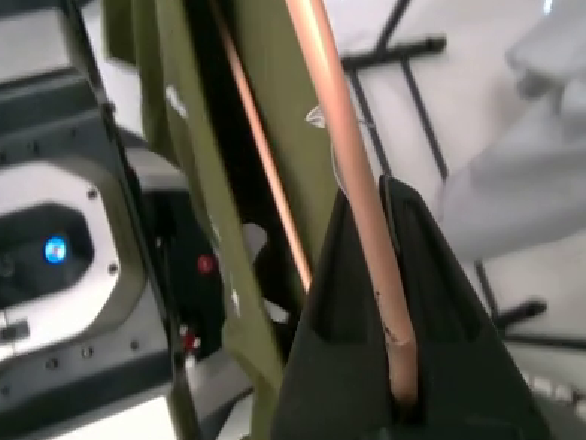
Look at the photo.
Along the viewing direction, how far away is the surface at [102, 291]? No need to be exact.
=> about 38 cm
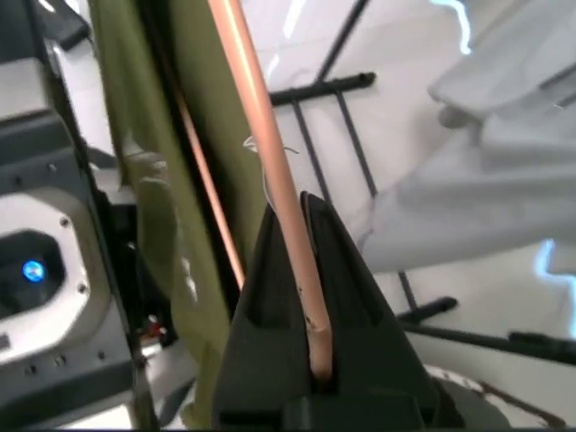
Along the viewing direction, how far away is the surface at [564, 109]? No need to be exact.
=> about 42 cm
